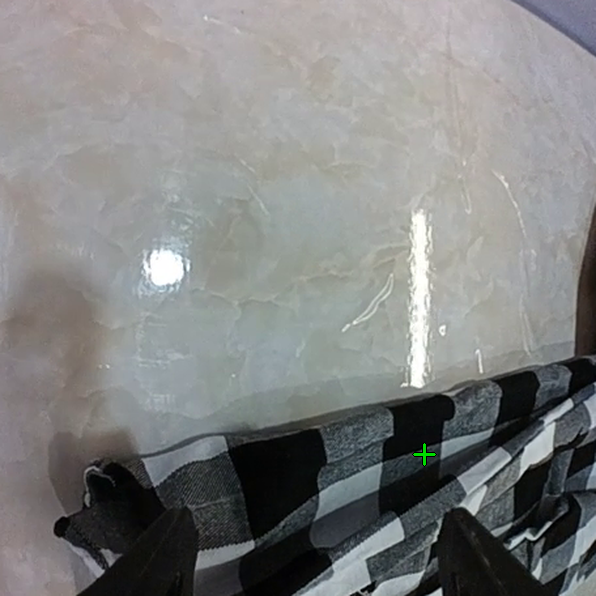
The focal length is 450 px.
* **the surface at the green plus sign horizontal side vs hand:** right
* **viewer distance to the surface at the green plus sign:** 22 centimeters
